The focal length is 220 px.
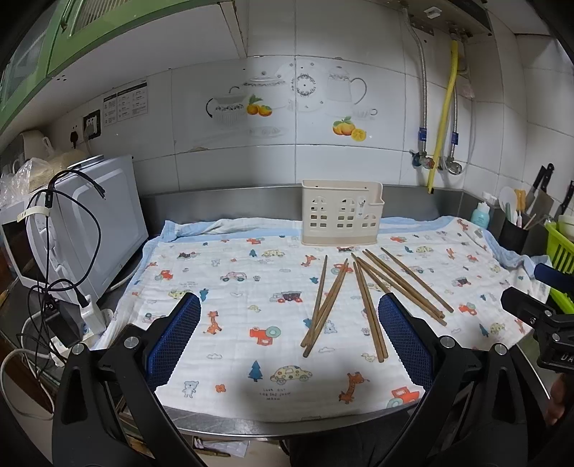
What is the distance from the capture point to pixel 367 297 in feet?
1.176

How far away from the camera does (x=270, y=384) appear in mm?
225

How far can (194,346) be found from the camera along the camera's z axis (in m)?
0.268

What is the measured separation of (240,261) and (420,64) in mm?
780

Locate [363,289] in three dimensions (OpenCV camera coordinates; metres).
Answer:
(0.134, 0.103, 0.378)

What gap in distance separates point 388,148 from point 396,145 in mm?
30

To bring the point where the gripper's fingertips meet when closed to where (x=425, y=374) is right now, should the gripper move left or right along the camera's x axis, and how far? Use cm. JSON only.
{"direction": "right", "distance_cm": 5.0}

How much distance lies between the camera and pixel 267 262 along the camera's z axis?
18.17 inches

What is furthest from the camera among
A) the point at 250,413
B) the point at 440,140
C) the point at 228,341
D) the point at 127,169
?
the point at 440,140

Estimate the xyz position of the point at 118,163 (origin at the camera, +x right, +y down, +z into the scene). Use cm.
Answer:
(-39.7, -16.1, 38.1)

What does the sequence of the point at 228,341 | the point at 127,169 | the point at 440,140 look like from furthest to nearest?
the point at 440,140, the point at 127,169, the point at 228,341

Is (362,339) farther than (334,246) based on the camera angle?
No

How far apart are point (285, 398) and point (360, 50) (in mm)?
763

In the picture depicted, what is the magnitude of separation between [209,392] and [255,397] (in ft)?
0.188

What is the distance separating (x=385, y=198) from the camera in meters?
0.620

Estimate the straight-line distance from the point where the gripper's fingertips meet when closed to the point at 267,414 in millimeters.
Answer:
183

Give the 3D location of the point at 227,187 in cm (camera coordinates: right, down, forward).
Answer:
(-16.9, -12.2, 57.5)

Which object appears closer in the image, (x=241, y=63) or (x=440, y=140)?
(x=241, y=63)

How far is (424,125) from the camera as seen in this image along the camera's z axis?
51.2 cm

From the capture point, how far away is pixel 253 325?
1.025 ft

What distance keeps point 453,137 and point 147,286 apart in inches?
36.68

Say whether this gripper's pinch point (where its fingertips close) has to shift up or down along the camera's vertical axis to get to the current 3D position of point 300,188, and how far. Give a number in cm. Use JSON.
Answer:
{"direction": "up", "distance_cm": 15.1}

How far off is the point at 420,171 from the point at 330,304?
1.807 ft

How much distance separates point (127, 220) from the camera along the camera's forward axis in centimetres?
43.3

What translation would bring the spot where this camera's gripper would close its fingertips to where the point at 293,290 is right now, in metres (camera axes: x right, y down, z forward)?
(0.008, 0.069, 0.256)

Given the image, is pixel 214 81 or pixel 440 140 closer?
pixel 214 81

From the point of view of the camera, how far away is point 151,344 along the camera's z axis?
0.063 metres
